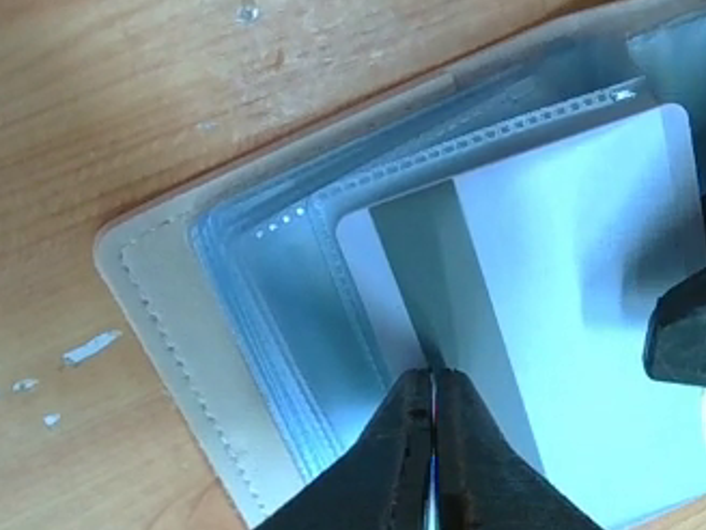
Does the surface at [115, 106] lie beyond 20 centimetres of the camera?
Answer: no
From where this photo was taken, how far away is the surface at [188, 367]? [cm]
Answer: 14.7 centimetres
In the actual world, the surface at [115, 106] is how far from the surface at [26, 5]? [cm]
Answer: 1.6 centimetres
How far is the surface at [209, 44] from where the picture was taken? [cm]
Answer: 12.8 centimetres
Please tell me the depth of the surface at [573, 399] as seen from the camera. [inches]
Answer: 5.9 inches
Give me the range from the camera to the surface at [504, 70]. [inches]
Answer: 5.6 inches
